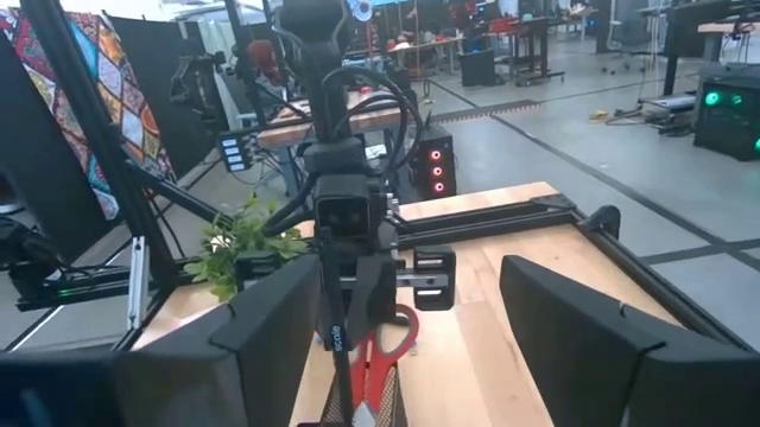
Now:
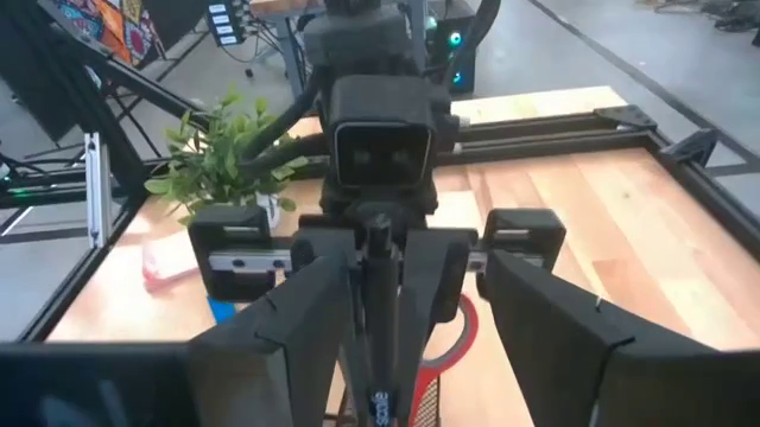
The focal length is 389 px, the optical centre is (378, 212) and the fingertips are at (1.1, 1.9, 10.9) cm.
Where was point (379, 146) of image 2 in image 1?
[342, 211]
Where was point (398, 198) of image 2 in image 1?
[355, 243]
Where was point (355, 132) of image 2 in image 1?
[327, 203]
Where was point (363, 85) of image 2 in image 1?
[332, 179]
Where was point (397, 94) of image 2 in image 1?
[349, 182]
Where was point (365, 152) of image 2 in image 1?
[334, 215]
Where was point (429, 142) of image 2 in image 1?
[368, 208]
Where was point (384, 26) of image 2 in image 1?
[350, 148]
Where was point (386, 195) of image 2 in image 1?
[347, 241]
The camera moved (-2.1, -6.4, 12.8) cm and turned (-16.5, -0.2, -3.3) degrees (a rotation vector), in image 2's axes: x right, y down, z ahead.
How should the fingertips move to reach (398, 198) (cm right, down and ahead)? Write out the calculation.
Same point in image 1: (355, 243)
Lens distortion: small
Without the rotation = (355, 243) rotated by (16.5, 0.2, 3.3) degrees = (357, 128)
Shift in y = 128 - 198 = -70 px
Pixels from centre = 128 - 212 = -84 px
Depth = (focal length * move down - pixels from centre * move ahead) / shift = (389 * (-6.4) - (-84) * 12.8) / (-70) = (-2489.6 - (-1075.2)) / (-70) = -1414.4 / (-70) = 20.2 cm
Right of the camera = (x - centre x) * depth / focal length = (398 - 378) * 20.2 / 389 = 1.0 cm
Down from the camera = (y - centre y) * depth / focal length = (198 - 212) * 20.2 / 389 = -0.7 cm
From the fingertips = (right, down, depth) - fingertips = (1.0, -0.7, 20.2) - (1.1, 1.9, 10.9) = (-0.1, -2.6, 9.3) cm
Between the fingers? no
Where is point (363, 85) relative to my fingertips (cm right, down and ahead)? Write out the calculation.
Same point in image 1: (332, 179)
Lens distortion: small
Without the rotation = (332, 179) rotated by (16.5, 0.2, 3.3) degrees = (336, 57)
Shift in y = 57 - 85 = -28 px
Pixels from centre = 57 - 212 = -155 px
Depth = (focal length * move down - pixels from centre * move ahead) / shift = (389 * (-6.4) - (-155) * 12.8) / (-28) = (-2489.6 - (-1984)) / (-28) = -505.6 / (-28) = 18.1 cm
Right of the camera = (x - centre x) * depth / focal length = (363 - 378) * 18.1 / 389 = -0.7 cm
Down from the camera = (y - centre y) * depth / focal length = (85 - 212) * 18.1 / 389 = -5.9 cm
From the fingertips = (right, down, depth) - fingertips = (-0.7, -5.9, 18.1) - (1.1, 1.9, 10.9) = (-1.8, -7.8, 7.2) cm
Between the fingers? no
